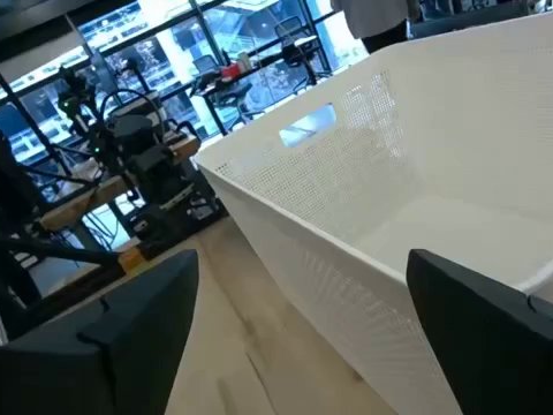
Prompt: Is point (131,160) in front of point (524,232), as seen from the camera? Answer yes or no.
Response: No

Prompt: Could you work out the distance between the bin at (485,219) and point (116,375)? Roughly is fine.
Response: 47 cm

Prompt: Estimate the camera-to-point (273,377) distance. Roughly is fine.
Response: 39 cm

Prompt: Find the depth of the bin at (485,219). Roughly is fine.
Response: 44 cm

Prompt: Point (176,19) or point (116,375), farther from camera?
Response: Point (176,19)

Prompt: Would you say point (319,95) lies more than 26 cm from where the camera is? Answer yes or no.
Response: Yes

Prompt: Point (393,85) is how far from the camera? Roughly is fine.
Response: 50 cm

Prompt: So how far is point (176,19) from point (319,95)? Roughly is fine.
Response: 469 cm

